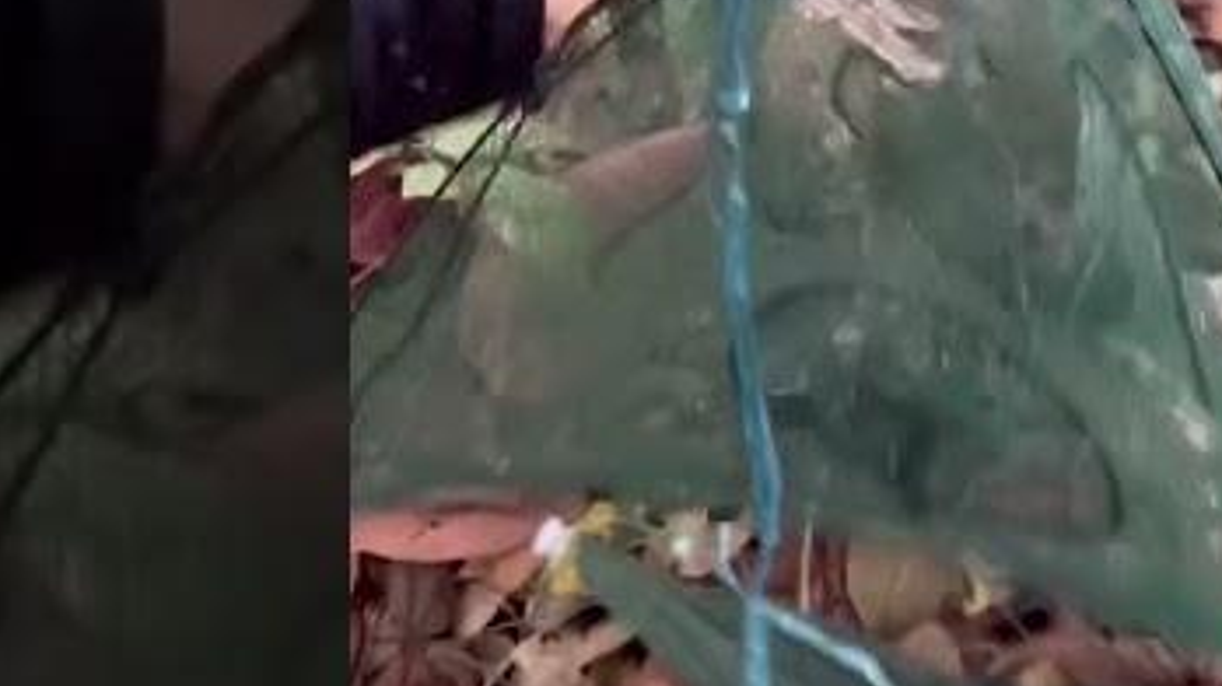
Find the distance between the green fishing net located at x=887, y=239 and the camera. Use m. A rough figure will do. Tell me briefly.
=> Around 1.3 m.
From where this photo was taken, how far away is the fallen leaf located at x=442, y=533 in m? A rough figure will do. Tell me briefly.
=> The depth is 1.3 m.
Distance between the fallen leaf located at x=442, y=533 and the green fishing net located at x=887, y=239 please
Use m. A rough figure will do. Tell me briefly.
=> Best guess: 0.2 m.
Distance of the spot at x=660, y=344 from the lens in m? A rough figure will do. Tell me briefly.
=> 1.3 m.
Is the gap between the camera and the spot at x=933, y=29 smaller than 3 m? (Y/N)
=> Y
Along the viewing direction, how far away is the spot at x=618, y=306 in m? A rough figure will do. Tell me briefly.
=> Around 1.3 m.
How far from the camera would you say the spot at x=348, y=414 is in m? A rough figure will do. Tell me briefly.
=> Roughly 1.3 m.
